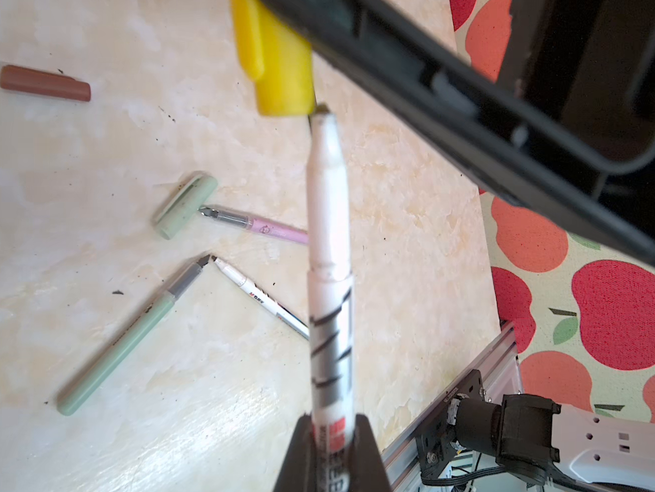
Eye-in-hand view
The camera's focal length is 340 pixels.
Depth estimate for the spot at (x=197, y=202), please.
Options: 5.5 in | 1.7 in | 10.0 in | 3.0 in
10.0 in

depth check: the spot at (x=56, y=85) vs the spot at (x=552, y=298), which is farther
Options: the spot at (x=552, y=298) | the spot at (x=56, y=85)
the spot at (x=552, y=298)

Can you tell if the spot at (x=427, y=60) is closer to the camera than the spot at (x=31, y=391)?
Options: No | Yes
Yes

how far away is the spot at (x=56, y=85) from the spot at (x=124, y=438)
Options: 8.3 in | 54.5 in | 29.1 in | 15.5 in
8.3 in

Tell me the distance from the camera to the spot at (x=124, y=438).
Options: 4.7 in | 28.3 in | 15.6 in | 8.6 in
8.6 in

